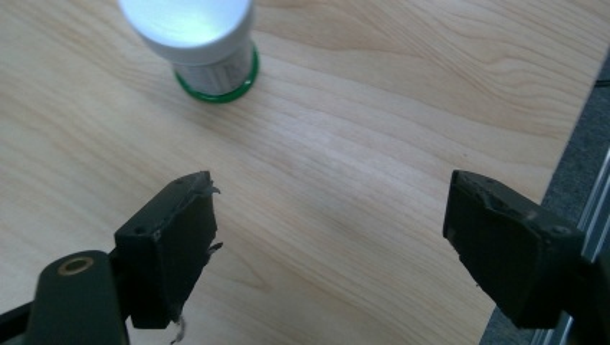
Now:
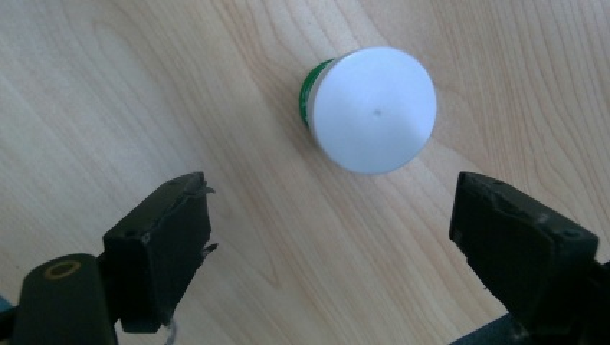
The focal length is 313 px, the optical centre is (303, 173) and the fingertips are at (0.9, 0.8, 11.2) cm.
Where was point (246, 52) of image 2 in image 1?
[111, 67]
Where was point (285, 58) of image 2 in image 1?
[147, 54]
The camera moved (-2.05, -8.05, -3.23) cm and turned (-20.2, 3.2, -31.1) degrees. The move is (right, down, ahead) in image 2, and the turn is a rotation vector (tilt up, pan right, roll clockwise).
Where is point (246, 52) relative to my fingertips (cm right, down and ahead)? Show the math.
In image 1: (111, 67)
Lens distortion: small
Without the rotation = (111, 67) rotated by (20.2, -3.2, 31.1) degrees = (172, -213)
Parallax in y = -213 − 52 = -265 px
Pixels from centre = -213 − 173 = -386 px
Depth = (focal length × move down − pixels from centre × move ahead) ÷ parallax = (313 × (-8.05) − (-386) × (-3.23)) ÷ (-265) = (-2519.65 − 1246.78) ÷ (-265) = -3766.43 ÷ (-265) = 14.2 cm
Right of the camera = (x − centre x) × depth ÷ focal length = (246 − 303) × 14.2 ÷ 313 = -2.6 cm
Down from the camera = (y − centre y) × depth ÷ focal length = (52 − 173) × 14.2 ÷ 313 = -5.5 cm
Offset = (right, down, depth) − fingertips = (-2.6, -5.5, 14.2) − (0.9, 0.8, 11.2) = (-3.5, -6.3, 3.0) cm
Between the fingers? no
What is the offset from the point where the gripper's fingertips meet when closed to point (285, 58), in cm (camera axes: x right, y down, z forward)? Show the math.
In image 1: (147, 54)
Lens distortion: small
Without the rotation = (147, 54) rotated by (20.2, -3.2, 31.1) degrees = (223, -201)
Parallax in y = -201 − 58 = -259 px
Pixels from centre = -201 − 173 = -374 px
Depth = (focal length × move down − pixels from centre × move ahead) ÷ parallax = (313 × (-8.05) − (-374) × (-3.23)) ÷ (-259) = (-2519.65 − 1208.02) ÷ (-259) = -3727.67 ÷ (-259) = 14.4 cm
Right of the camera = (x − centre x) × depth ÷ focal length = (285 − 303) × 14.4 ÷ 313 = -0.8 cm
Down from the camera = (y − centre y) × depth ÷ focal length = (58 − 173) × 14.4 ÷ 313 = -5.3 cm
Offset = (right, down, depth) − fingertips = (-0.8, -5.3, 14.4) − (0.9, 0.8, 11.2) = (-1.7, -6.1, 3.2) cm
Between the fingers? no
